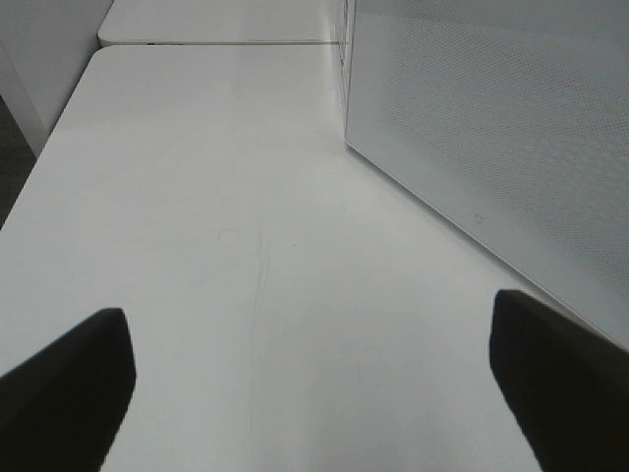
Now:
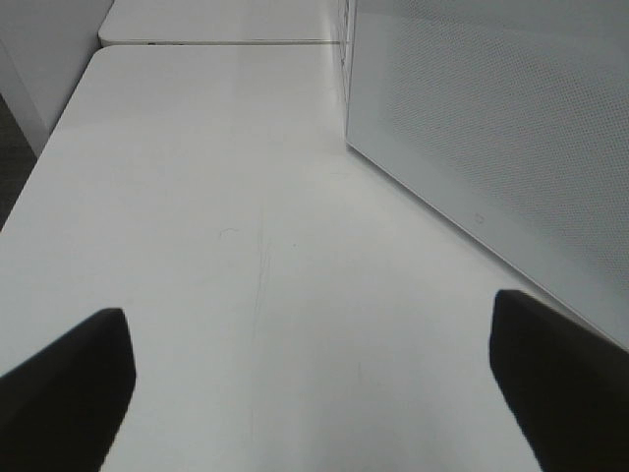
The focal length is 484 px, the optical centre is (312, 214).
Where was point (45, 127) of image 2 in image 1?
[45, 127]
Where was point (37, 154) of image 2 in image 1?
[37, 155]
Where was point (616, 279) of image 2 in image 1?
[617, 280]
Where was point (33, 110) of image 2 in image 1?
[33, 110]
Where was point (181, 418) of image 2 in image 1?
[180, 420]
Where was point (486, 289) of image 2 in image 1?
[486, 290]
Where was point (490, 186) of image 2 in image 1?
[491, 187]
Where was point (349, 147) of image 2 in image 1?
[348, 147]
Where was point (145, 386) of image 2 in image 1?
[145, 388]
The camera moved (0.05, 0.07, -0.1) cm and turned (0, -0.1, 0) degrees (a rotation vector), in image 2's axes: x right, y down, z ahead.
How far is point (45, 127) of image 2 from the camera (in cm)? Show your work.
Same point in image 1: (45, 127)
Lens distortion: small
Corrected for the turn = (45, 127) rotated by (0, 0.1, 0) degrees = (46, 127)
Disparity in x = 46 - 45 = 1 px, too small to triangulate
Estimated depth: about 58.6 cm
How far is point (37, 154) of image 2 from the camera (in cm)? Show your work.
Same point in image 1: (37, 155)
Lens distortion: small
Corrected for the turn = (37, 155) rotated by (0, 0.1, 0) degrees = (38, 155)
Disparity in x = 38 - 37 = 1 px, too small to triangulate
Estimated depth: about 60.1 cm
